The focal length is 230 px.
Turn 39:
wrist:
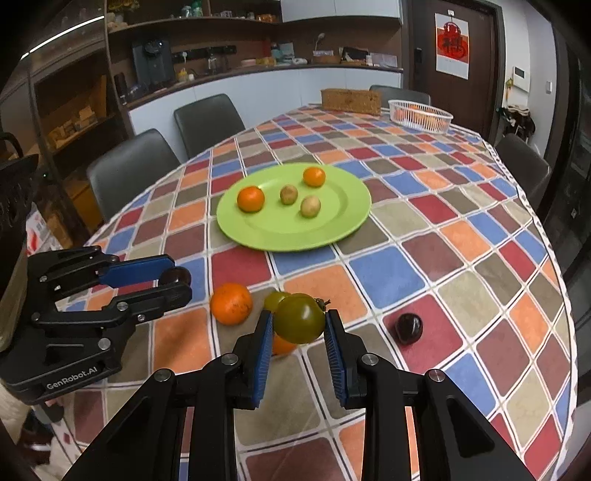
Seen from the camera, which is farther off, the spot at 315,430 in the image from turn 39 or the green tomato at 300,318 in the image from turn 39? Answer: the spot at 315,430 in the image from turn 39
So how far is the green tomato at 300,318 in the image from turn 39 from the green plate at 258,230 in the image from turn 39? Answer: about 19.0 cm
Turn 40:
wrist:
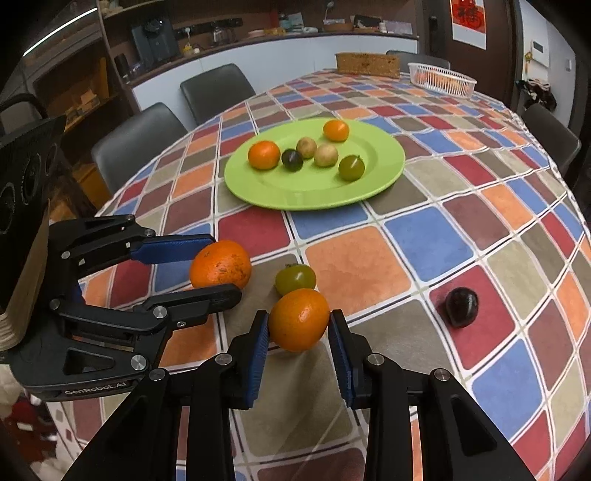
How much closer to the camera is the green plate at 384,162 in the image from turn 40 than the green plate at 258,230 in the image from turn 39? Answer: 5.5 cm
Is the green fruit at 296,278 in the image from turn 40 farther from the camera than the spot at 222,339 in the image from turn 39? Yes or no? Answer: no
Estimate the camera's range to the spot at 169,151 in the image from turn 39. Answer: about 76.0 cm
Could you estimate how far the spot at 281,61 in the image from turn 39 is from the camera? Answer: about 163.1 cm
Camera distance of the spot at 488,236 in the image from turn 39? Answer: about 25.9 cm
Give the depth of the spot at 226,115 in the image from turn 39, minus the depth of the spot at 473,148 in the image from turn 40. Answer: 74.8 cm
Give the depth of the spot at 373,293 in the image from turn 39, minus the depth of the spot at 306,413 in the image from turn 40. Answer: 10.2 cm
